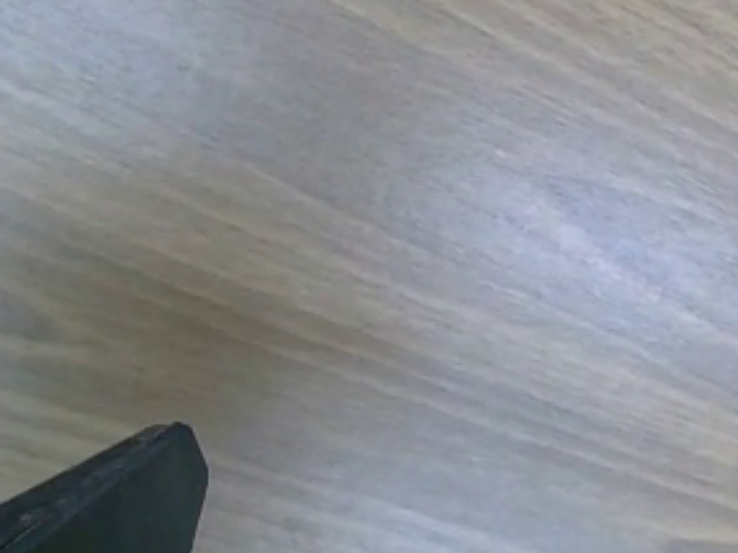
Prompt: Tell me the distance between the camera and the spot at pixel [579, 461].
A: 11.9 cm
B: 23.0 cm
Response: B

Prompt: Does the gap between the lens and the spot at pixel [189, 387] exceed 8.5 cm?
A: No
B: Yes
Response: B

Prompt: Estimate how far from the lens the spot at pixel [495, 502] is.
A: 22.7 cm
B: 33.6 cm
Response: A

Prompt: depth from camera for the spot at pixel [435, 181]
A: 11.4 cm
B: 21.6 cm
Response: B

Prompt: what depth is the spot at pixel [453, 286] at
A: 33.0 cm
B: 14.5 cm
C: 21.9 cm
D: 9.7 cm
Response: C

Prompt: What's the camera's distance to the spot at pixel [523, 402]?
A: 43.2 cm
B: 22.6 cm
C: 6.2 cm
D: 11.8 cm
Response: B

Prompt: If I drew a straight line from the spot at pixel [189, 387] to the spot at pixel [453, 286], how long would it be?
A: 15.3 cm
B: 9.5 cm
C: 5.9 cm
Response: C

